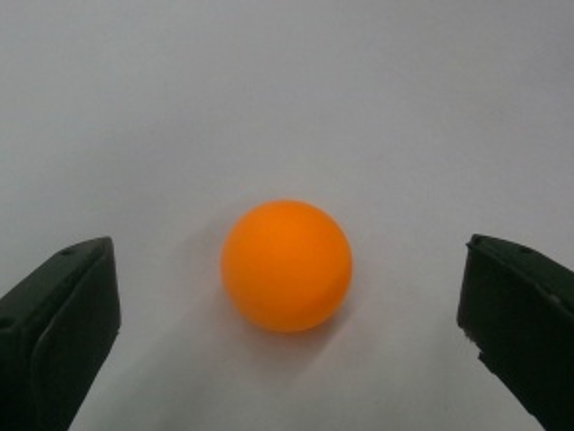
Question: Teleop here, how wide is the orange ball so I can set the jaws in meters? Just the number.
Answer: 0.037

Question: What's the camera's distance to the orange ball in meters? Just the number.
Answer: 0.114

